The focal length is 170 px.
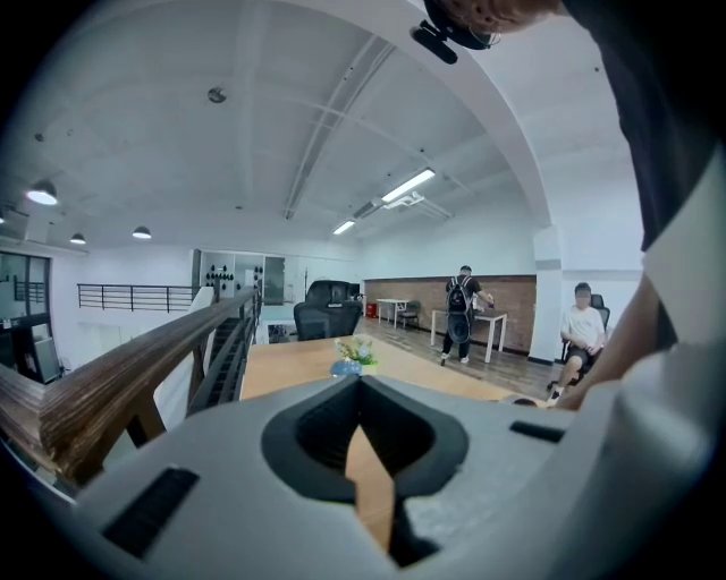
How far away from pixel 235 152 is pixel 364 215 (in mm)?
2936

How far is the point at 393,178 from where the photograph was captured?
3.144 m

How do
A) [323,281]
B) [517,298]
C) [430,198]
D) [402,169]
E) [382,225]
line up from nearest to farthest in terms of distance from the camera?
[323,281] < [517,298] < [402,169] < [430,198] < [382,225]

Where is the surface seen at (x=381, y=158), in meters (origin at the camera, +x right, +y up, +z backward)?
(0.351, 2.358, -2.592)

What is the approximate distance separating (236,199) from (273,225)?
1353 mm

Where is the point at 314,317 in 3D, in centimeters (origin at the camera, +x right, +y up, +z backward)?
(-31.9, -19.0, -112.0)

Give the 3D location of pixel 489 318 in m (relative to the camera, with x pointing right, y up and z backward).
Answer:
(1.870, -0.430, -2.150)

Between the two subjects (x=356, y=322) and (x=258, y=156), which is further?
(x=258, y=156)

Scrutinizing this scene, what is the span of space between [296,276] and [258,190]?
2.775 metres

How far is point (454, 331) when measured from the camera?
2.201 metres

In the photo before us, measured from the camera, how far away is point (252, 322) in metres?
2.147

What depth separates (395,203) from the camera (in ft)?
10.083

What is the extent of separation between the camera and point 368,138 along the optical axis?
2.161 m

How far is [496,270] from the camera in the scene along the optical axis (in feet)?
8.713

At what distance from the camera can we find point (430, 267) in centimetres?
396.4

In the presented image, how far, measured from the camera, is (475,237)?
9.718ft

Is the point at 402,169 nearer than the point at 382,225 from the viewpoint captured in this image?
Yes

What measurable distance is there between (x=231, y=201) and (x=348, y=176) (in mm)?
3501

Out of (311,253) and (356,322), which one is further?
(311,253)

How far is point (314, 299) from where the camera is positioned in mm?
1114

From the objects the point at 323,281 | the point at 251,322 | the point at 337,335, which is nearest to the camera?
the point at 323,281

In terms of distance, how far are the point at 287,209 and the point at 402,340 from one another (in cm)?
452.4

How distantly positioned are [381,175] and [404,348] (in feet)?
11.379
